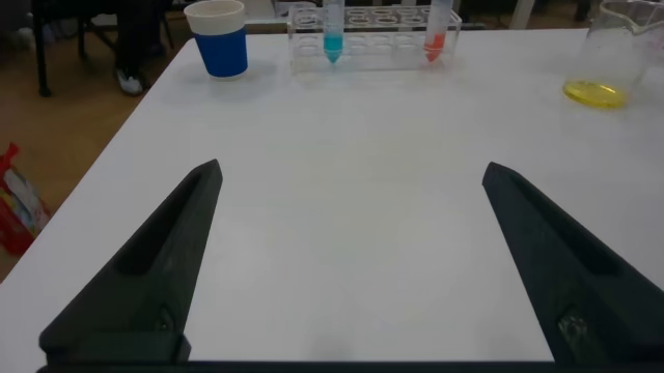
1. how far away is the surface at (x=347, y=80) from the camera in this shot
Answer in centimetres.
Approximately 47.8 centimetres
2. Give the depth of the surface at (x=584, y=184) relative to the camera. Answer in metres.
Approximately 0.321 metres
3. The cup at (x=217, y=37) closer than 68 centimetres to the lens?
Yes
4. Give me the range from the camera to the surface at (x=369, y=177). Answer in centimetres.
Approximately 33.0 centimetres
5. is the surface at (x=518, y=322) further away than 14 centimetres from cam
Yes
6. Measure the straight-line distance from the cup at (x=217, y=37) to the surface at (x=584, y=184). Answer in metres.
Approximately 0.447 metres
